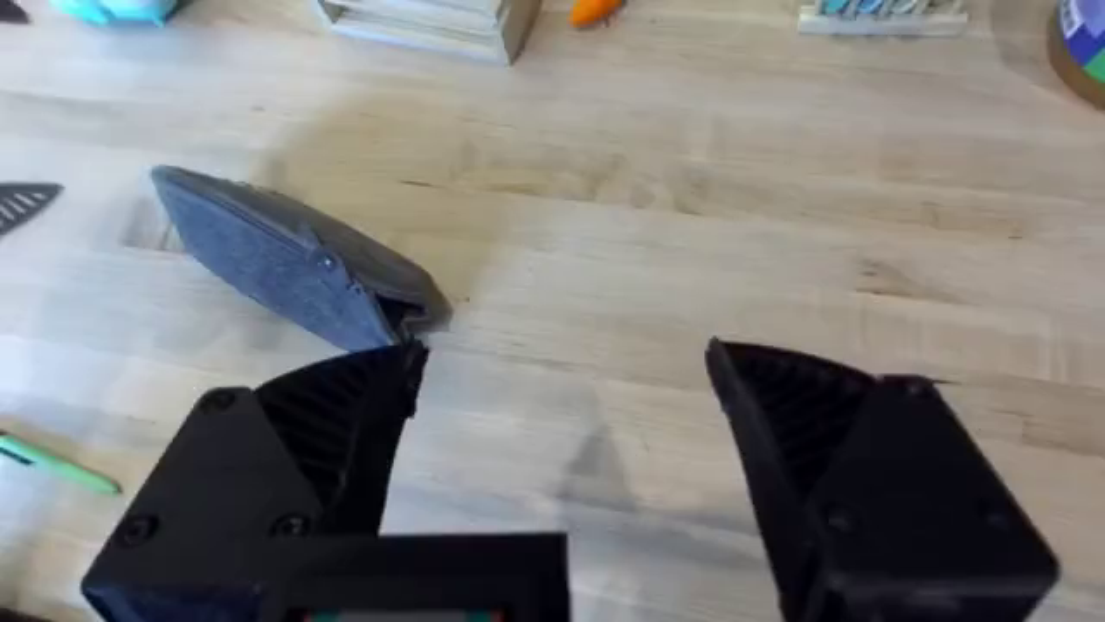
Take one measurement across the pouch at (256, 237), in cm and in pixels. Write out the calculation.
Physical span ≈ 22.4 cm
Opposite edges: (152, 180), (424, 331)
Span in pixels = √((424 - 152)² + (331 - 180)²) = 311 px
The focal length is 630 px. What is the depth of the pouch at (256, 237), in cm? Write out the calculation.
Distance from the camera = focal length · physical span / span in pixels = 630 · 22.4 / 311 = 45.4 cm
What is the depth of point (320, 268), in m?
0.42
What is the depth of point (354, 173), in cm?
54.3
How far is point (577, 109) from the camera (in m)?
0.53
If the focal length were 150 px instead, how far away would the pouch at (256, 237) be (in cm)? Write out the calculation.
Distance from the camera = focal length · physical span / span in pixels = 150 · 22.4 / 311 = 10.8 cm
